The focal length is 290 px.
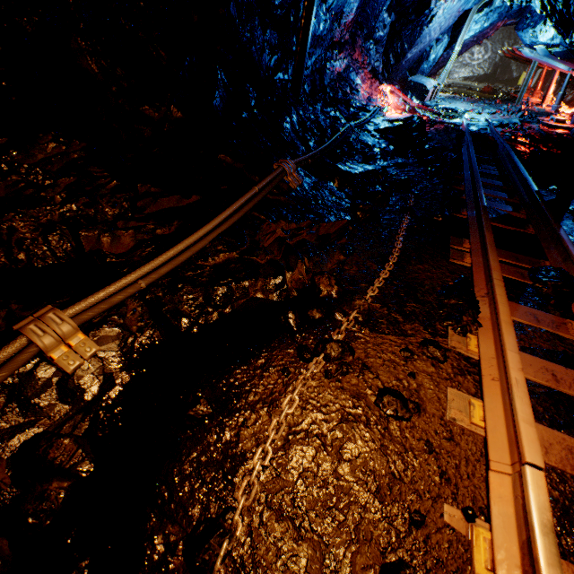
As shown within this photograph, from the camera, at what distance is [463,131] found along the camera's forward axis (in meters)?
8.58

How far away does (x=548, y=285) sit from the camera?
2.88 meters

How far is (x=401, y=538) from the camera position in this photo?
51.8 inches

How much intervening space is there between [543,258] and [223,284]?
12.3 feet

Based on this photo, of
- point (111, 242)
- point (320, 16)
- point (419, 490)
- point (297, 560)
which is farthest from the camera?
point (320, 16)

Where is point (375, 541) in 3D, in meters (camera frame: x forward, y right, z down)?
(1.30, 0.40, 1.15)

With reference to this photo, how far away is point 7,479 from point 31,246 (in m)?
1.51

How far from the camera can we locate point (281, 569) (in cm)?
120

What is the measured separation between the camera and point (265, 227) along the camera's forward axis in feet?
9.97

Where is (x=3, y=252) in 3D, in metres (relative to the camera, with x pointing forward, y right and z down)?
(2.02, -2.00, -0.24)

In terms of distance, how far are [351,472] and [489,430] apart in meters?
0.87

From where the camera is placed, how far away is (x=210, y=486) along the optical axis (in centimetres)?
140

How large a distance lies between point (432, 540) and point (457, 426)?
65 cm

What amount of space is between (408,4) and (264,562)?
15.4 meters

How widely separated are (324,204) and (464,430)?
9.38 feet

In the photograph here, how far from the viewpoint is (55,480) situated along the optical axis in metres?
1.34

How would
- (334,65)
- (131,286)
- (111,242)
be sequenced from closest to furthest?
1. (131,286)
2. (111,242)
3. (334,65)

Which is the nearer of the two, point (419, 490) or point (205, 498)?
point (205, 498)

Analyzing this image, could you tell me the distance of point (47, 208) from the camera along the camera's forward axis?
219 centimetres

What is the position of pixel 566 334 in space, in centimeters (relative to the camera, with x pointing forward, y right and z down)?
(242, 236, 40)

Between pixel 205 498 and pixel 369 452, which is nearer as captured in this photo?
pixel 205 498

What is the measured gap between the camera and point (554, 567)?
1102 millimetres

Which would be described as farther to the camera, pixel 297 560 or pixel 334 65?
pixel 334 65
